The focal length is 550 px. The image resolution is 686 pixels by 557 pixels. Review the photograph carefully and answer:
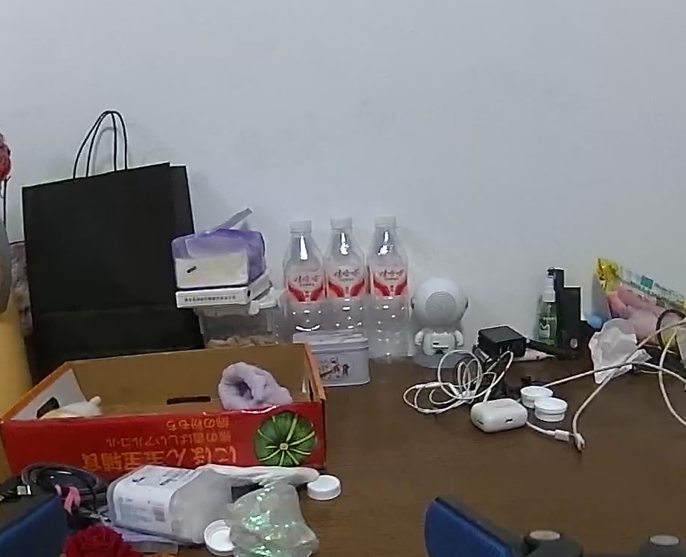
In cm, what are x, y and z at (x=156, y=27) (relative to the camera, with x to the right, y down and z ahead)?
(-27.3, -40.8, 77.9)

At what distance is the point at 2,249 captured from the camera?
0.576 metres

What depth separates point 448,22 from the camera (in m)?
0.801

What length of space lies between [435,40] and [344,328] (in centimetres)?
47.2

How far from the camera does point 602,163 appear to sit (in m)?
0.843

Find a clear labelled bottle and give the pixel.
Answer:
[164, 506]

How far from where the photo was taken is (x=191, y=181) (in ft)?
2.677

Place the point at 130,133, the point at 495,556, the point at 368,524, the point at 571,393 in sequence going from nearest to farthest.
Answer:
the point at 495,556
the point at 368,524
the point at 571,393
the point at 130,133

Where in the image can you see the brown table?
(475,483)

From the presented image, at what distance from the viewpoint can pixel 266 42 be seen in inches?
31.22

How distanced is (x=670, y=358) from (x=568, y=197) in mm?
298

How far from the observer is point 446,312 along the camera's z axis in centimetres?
80.0

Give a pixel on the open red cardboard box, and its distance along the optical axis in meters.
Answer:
[164, 439], 0.473 meters

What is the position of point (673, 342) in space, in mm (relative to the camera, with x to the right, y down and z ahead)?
(525, 76, 757)

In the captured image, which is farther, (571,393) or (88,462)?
(571,393)

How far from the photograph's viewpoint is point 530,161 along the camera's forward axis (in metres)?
0.837

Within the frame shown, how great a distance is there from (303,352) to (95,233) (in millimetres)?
335

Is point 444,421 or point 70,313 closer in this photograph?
point 444,421

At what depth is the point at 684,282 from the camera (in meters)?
0.876

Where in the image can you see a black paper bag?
[108,264]

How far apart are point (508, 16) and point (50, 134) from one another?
0.760 meters

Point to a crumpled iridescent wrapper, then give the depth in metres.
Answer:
(267, 524), 0.329 metres
